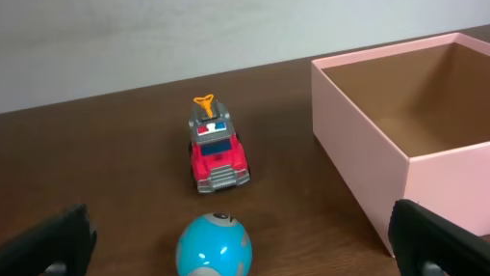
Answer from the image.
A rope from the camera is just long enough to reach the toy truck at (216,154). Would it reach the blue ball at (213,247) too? yes
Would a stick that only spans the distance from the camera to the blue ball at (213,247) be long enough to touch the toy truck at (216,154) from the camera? no
